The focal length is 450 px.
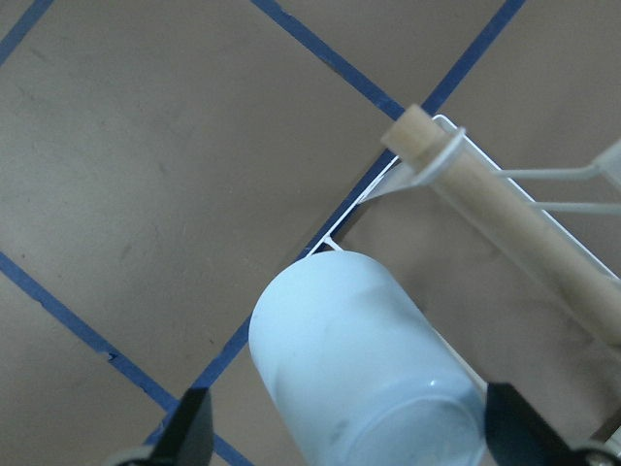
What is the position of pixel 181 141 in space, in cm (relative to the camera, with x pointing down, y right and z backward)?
(-5.9, -8.4, -29.1)

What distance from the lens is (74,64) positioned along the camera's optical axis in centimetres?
29.1

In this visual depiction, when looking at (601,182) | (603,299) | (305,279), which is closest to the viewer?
(603,299)

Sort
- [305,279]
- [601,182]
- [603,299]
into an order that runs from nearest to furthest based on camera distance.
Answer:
[603,299]
[305,279]
[601,182]

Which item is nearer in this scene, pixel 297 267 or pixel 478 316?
pixel 297 267

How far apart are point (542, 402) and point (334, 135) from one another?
21.7 cm

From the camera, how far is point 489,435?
5.60 inches

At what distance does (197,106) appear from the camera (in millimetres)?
291

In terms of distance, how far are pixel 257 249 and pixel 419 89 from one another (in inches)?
5.75

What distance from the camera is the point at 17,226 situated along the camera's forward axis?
0.293 metres

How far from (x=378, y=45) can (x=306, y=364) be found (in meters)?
0.218

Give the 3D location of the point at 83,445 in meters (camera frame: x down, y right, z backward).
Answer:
(0.138, -0.149, -0.293)

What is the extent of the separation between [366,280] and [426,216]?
12.7 centimetres

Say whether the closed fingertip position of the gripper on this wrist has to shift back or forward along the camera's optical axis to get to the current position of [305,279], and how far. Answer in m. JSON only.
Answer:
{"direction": "forward", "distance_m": 0.025}

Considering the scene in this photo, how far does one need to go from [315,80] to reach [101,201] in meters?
0.159

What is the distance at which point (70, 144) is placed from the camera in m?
0.292

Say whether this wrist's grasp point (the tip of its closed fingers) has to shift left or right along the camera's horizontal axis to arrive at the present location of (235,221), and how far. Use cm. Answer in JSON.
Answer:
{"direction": "left", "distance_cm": 6.2}

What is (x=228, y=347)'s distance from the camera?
0.957ft

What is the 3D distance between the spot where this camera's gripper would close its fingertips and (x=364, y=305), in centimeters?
3.2

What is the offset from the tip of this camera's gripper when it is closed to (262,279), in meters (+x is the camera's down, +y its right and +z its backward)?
(-0.028, -0.044, -0.131)

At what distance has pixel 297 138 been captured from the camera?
29.0 centimetres

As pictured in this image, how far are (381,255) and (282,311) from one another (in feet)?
0.408

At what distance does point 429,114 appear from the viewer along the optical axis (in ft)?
0.946

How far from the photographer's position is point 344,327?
15.6cm

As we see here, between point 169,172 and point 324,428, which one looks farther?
point 169,172

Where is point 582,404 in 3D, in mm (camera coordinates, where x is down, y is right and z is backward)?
(110, 174, -289)
